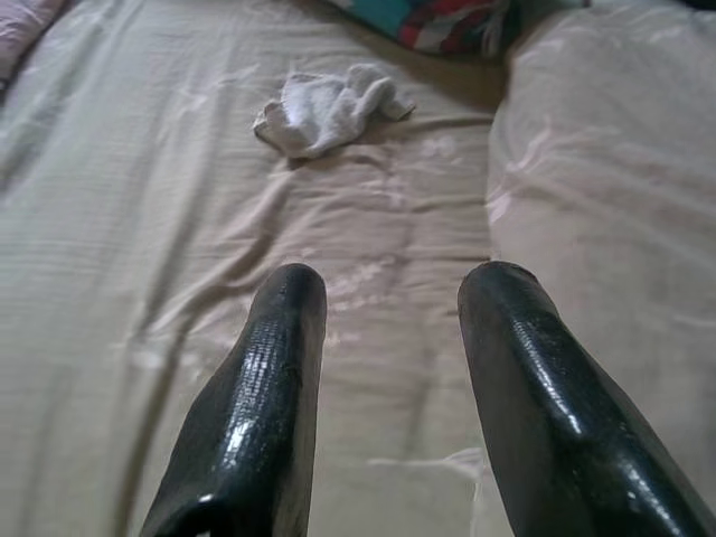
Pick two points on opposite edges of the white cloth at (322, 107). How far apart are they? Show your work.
Actual span ≈ 18.1 cm
Endpoints: (259, 136), (389, 77)
Apparent span = √((389 − 259)² + (136 − 77)²) = 143 px
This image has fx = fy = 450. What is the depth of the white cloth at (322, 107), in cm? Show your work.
Distance from the camera = focal length × actual span / apparent span = 450 × 18.1 / 143 = 57.0 cm
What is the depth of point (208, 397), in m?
0.063
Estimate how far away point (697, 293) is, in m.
0.274
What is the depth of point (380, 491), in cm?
31.6
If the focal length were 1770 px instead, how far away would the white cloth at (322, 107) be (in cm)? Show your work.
Distance from the camera = focal length × actual span / apparent span = 1770 × 18.1 / 143 = 224.0 cm
